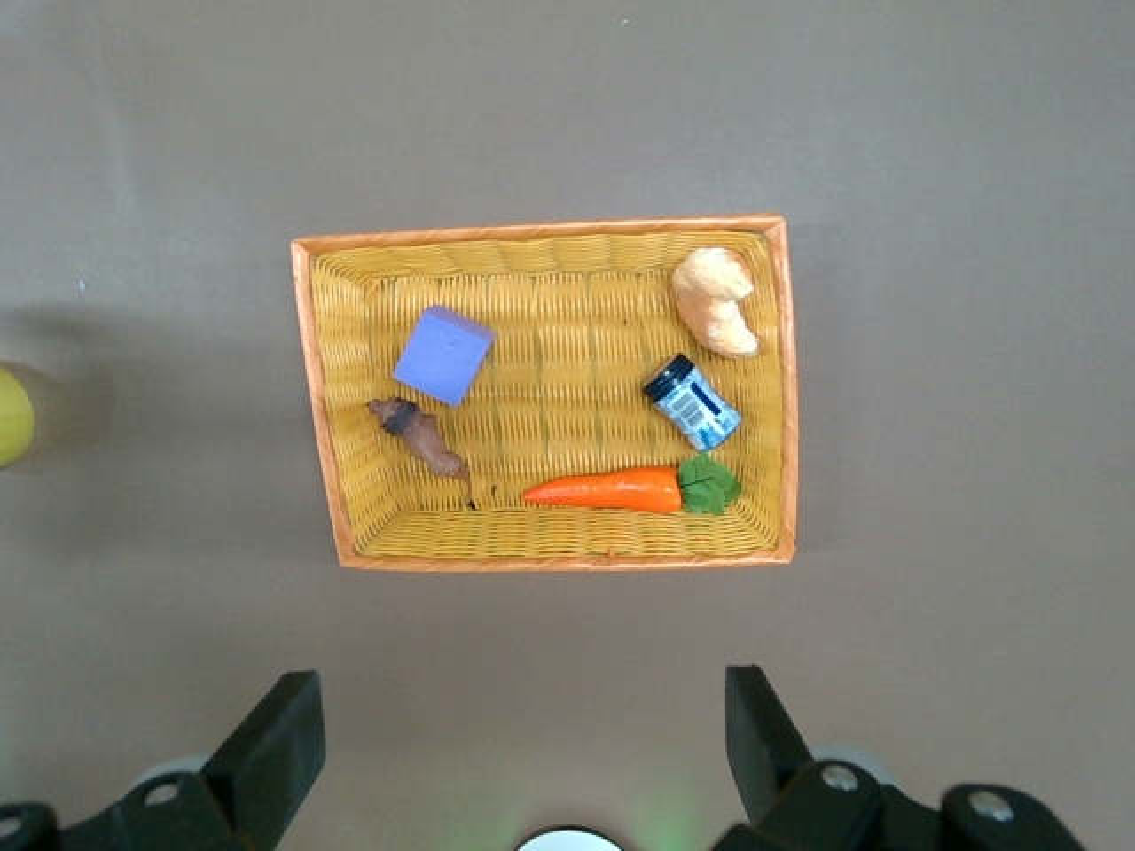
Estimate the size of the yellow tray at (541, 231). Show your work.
Actual size ≈ 39.3 cm
Edges: (312, 408), (797, 389)
Size in pixels = √((797 - 312)² + (408 - 389)²) = 485 px
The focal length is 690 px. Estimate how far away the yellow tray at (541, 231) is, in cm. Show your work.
Depth = focal length · actual size / size in pixels = 690 · 39.3 / 485 = 55.9 cm
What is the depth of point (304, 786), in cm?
13.9
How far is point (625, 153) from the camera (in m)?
0.58
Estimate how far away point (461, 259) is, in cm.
56.9
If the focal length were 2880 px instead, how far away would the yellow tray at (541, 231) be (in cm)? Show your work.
Depth = focal length · actual size / size in pixels = 2880 · 39.3 / 485 = 233.4 cm
